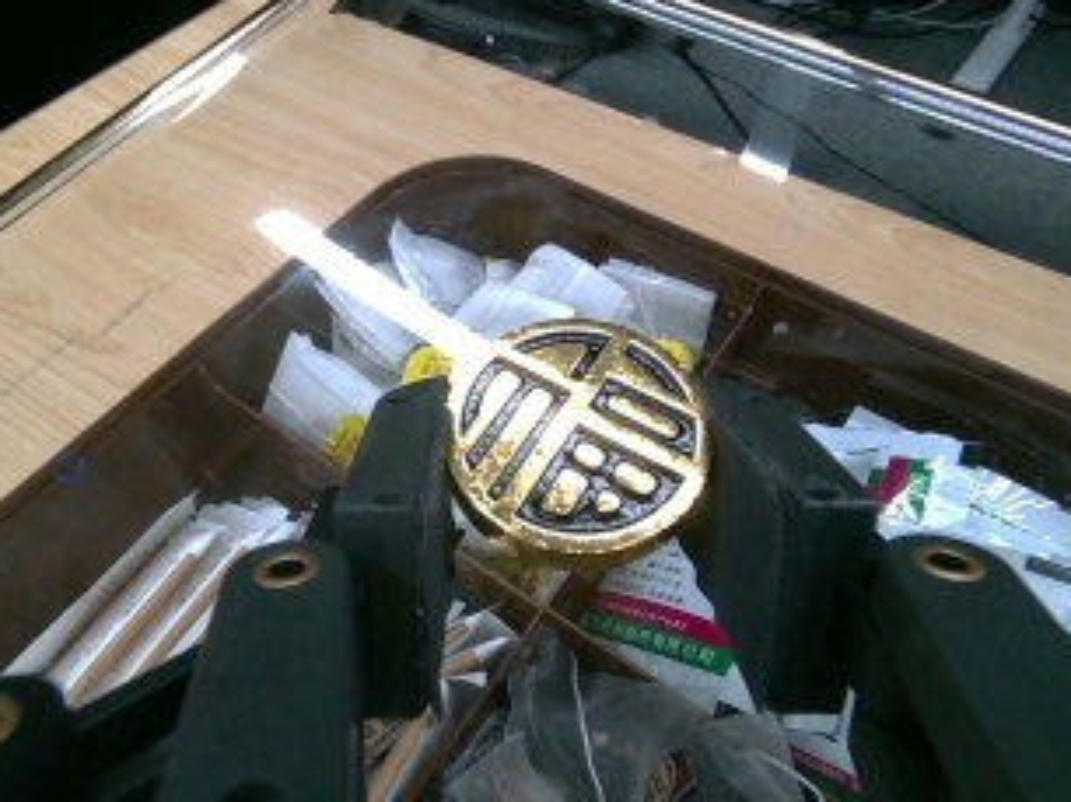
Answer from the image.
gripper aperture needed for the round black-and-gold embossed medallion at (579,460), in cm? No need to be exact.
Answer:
3 centimeters
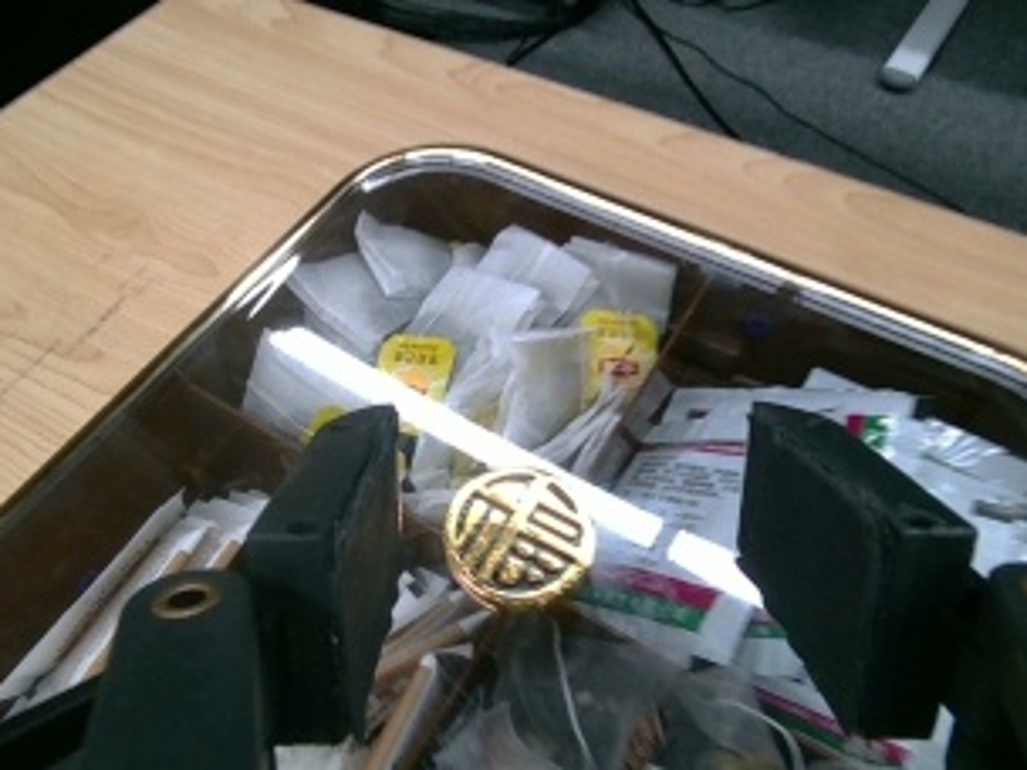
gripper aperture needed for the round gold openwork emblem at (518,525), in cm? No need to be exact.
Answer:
3 centimeters
